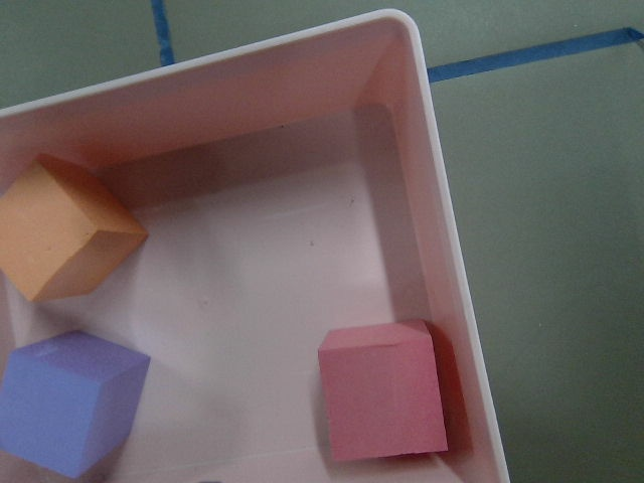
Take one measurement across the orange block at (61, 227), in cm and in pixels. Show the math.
Actual size ≈ 8.4 cm
Edges: (9, 278), (103, 186)
Apparent size = sqrt((103 - 9)^2 + (278 - 186)^2) = 132 px
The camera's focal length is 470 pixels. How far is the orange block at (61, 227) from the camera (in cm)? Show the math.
Depth = focal length * actual size / apparent size = 470 * 8.4 / 132 = 29.9 cm
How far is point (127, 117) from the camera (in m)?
0.268
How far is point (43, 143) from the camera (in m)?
0.284
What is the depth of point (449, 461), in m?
0.277
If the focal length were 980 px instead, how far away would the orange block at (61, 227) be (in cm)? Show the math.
Depth = focal length * actual size / apparent size = 980 * 8.4 / 132 = 62.4 cm
